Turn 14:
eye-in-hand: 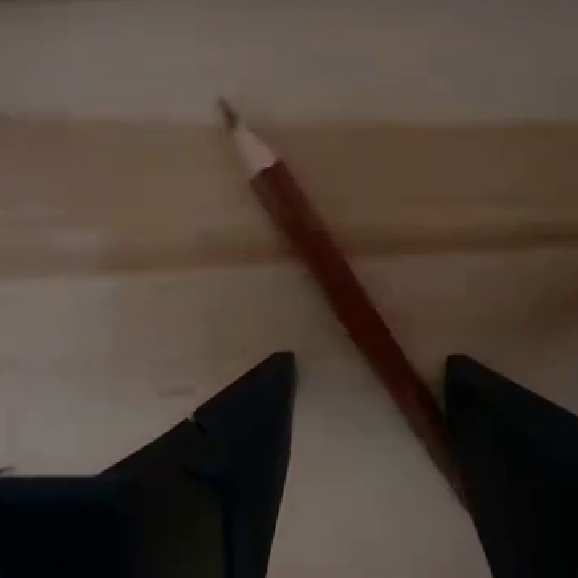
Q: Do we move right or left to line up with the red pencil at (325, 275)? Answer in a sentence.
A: I'm going with left.
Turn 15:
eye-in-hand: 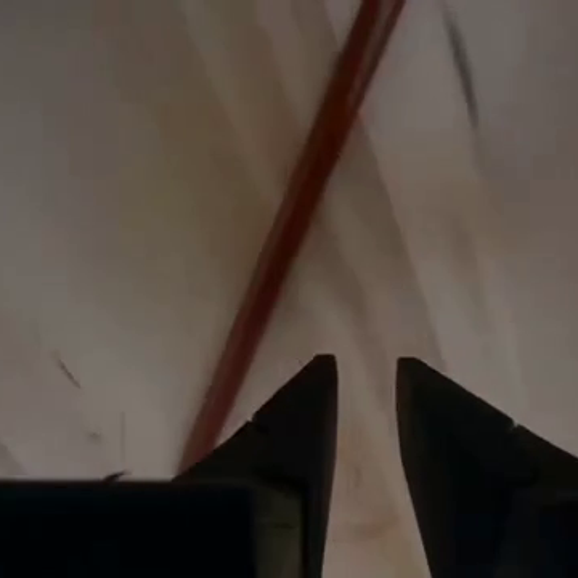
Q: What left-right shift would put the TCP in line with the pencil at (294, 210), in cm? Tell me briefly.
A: Approximately 1.7 centimeters to the left.
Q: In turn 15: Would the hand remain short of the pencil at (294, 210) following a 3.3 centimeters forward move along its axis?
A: no
